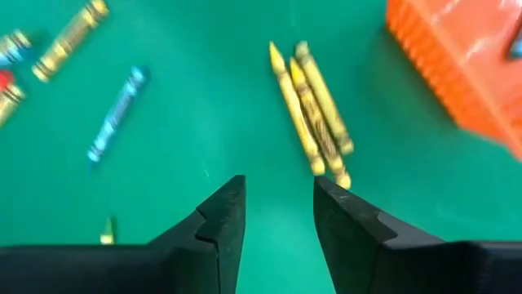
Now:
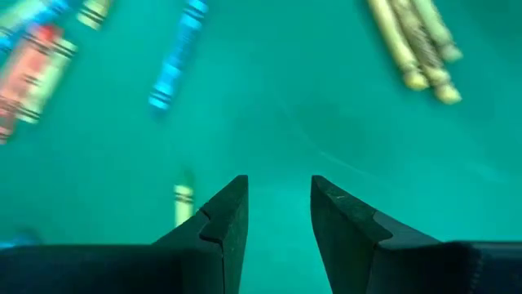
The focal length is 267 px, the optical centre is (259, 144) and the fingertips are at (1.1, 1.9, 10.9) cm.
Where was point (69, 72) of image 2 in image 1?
[14, 115]
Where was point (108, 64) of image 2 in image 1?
[52, 115]
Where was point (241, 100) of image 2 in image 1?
[167, 163]
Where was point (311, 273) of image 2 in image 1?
out of view
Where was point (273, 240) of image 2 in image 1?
out of view
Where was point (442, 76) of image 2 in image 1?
[338, 164]
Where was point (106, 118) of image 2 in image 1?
[42, 163]
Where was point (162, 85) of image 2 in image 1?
[99, 141]
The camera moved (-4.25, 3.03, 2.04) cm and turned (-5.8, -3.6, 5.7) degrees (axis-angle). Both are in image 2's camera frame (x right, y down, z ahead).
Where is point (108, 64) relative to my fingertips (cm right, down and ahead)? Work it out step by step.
Match in image 1: (52, 115)
Lens distortion: small
With the camera's turn undone = (52, 115) rotated by (5.8, 3.6, -5.7) degrees = (72, 109)
Parallax in y = 109 - 64 = 45 px
Pixels from centre = 109 - 144 = -35 px
Depth = (focal length × move down - pixels from centre × move ahead) / parallax = (267 × 3.03 - (-35) × 2.04) / 45 = (809.01 - (-71.4)) / 45 = 880.41 / 45 = 19.6 cm
Right of the camera = (x - centre x) × depth / focal length = (108 - 259) × 19.6 / 267 = -11.1 cm
Down from the camera = (y - centre y) × depth / focal length = (64 - 144) × 19.6 / 267 = -5.9 cm
Offset = (right, down, depth) - fingertips = (-11.1, -5.9, 19.6) - (1.1, 1.9, 10.9) = (-12.2, -7.8, 8.7) cm
Between the fingers? no
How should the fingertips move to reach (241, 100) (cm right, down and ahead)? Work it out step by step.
Match in image 1: (167, 163)
Lens distortion: small
With the camera's turn undone = (167, 163) rotated by (5.8, 3.6, -5.7) degrees = (187, 144)
Parallax in x = 187 - 241 = -54 px
Pixels from centre = 187 - 259 = -72 px
Depth = (focal length × move right - pixels from centre × move ahead) / parallax = (267 × (-4.25) - (-72) × 2.04) / (-54) = (-1134.75 - (-146.88)) / (-54) = -987.87 / (-54) = 18.3 cm
Right of the camera = (x - centre x) × depth / focal length = (241 - 259) × 18.3 / 267 = -1.2 cm
Down from the camera = (y - centre y) × depth / focal length = (100 - 144) × 18.3 / 267 = -3.0 cm
Offset = (right, down, depth) - fingertips = (-1.2, -3.0, 18.3) - (1.1, 1.9, 10.9) = (-2.3, -4.9, 7.4) cm
Between the fingers? no
